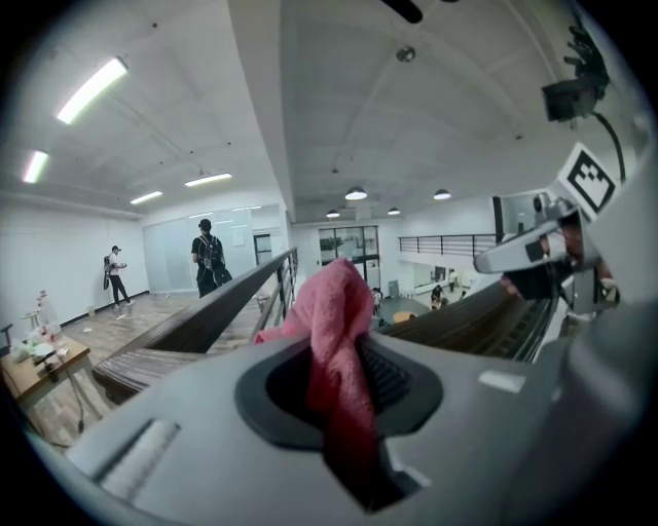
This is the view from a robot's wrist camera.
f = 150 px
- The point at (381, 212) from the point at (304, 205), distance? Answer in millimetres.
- 4206 mm.
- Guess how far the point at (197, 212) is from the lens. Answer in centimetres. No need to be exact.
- 373 cm.
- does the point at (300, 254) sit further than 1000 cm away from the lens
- No.
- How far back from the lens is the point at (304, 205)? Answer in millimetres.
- 7134 mm.
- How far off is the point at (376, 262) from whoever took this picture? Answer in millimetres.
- 8664 mm.
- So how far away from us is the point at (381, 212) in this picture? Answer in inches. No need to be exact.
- 320 in.
